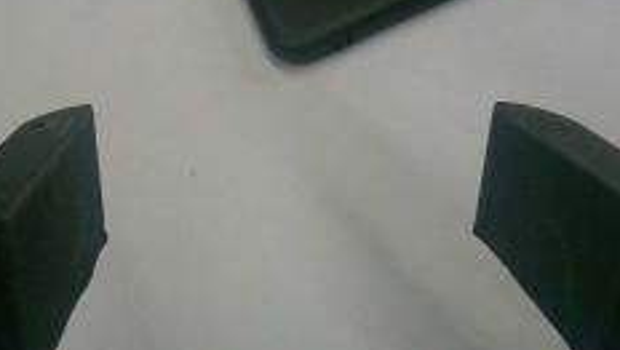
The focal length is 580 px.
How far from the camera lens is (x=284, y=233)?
173 millimetres

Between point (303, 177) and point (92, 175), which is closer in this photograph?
point (92, 175)

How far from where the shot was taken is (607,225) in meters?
0.080

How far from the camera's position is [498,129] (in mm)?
103

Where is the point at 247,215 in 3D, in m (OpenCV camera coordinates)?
(-0.020, 0.012, 0.178)

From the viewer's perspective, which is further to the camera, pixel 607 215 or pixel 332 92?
pixel 332 92

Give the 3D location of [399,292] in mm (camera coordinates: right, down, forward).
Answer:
(23, 31, 160)

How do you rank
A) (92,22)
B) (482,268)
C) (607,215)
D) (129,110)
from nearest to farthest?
1. (607,215)
2. (482,268)
3. (129,110)
4. (92,22)

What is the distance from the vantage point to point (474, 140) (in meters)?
0.173

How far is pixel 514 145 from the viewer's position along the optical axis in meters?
0.099

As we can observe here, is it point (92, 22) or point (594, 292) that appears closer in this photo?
point (594, 292)

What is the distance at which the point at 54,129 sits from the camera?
0.090 meters

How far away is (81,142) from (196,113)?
4.21 inches

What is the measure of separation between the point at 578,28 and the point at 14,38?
21.1 cm

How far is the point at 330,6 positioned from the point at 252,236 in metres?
0.079

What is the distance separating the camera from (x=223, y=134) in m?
0.191

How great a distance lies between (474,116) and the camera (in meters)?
0.176

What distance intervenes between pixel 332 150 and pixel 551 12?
0.080m

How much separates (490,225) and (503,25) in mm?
101

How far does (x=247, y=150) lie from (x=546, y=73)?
0.304 feet

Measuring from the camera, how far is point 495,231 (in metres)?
0.105

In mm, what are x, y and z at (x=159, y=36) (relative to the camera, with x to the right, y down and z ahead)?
(-58, -53, 215)

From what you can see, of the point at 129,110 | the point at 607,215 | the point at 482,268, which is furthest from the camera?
the point at 129,110
